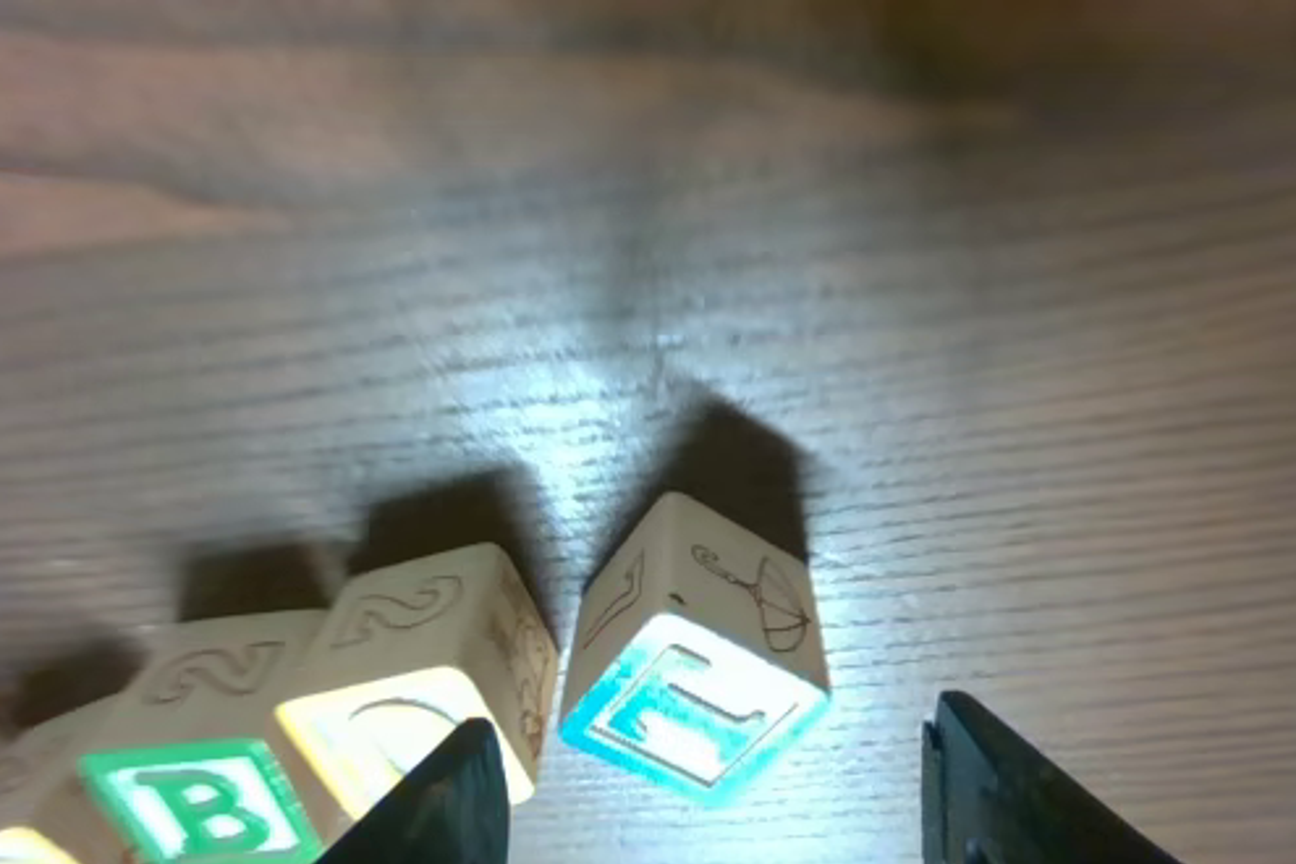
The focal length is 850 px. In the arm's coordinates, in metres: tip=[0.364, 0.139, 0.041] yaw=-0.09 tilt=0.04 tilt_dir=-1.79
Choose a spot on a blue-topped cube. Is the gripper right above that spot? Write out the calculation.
Blue-topped cube: at (695, 682)
Spot straight below the gripper: (697, 641)
Gap right in the picture ≈ 0.000 m
Gap up in the picture ≈ -0.007 m
Picture right, in the arm's axes = (cos(yaw), sin(yaw)) = (cos(-0.09), sin(-0.09)) = (0.996, -0.090)
Picture up, in the arm's axes = (-sin(yaw), cos(yaw)) = (0.090, 0.996)
Move = gap right * picture right + gap up * picture up = 0.000 * (0.996, -0.090) + (-0.007) * (0.090, 0.996) = (-0.001, -0.007) m
New position = tip + move = (0.364, 0.139) + (-0.001, -0.007) = (0.363, 0.132) m
Distance to move = sqrt((-0.001)^2 + (-0.007)^2) = 0.007 m
Lined up (within 0.02 m)? 0.007 < 0.02, so yes
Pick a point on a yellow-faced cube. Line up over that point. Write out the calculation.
Yellow-faced cube: at (433, 655)
Spot straight below the gripper: (697, 641)
Gap right in the picture ≈ -0.038 m
Gap up in the picture ≈ -0.005 m
Picture right, in the arm's axes = (cos(yaw), sin(yaw)) = (cos(-0.09), sin(-0.09)) = (0.996, -0.090)
Picture up, in the arm's axes = (-sin(yaw), cos(yaw)) = (0.090, 0.996)
Move = gap right * picture right + gap up * picture up = -0.038 * (0.996, -0.090) + (-0.005) * (0.090, 0.996) = (-0.038, -0.002) m
New position = tip + move = (0.364, 0.139) + (-0.038, -0.002) = (0.326, 0.137) m
Distance to move = sqrt((-0.038)^2 + (-0.002)^2) = 0.038 m
Already lined up (within 0.02 m)? 0.038 >= 0.02, so no
